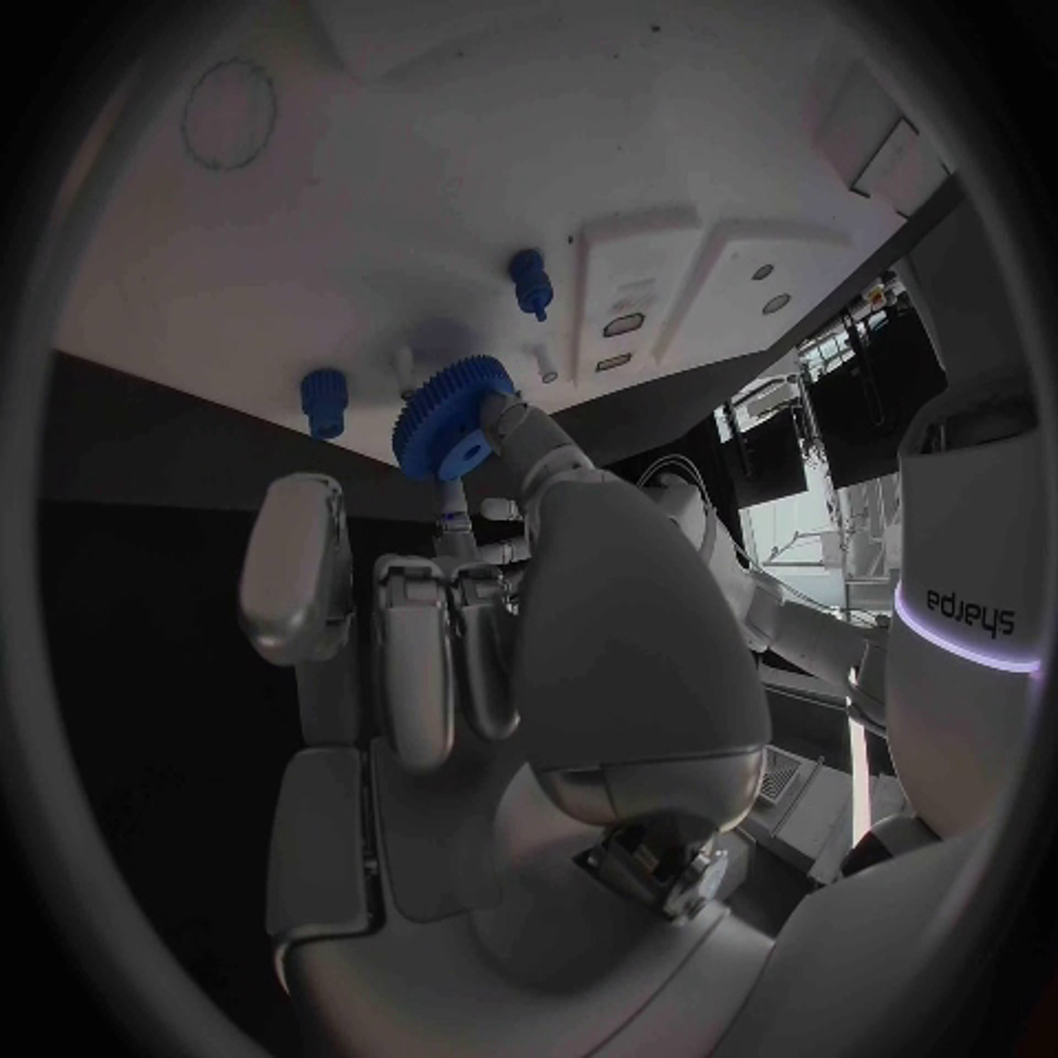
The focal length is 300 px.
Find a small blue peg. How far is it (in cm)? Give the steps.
Position in the image: (322, 400)
Endpoints: (324, 369), (324, 439)
Span in pixels = 439 - 369 = 70 px
Actual span ≈ 2.6 cm
Distance = focal length · actual span / span in pixels = 300 · 2.6 / 70 = 11.1 cm
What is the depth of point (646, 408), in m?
0.337
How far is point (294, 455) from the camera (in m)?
0.162
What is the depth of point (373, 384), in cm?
13.2
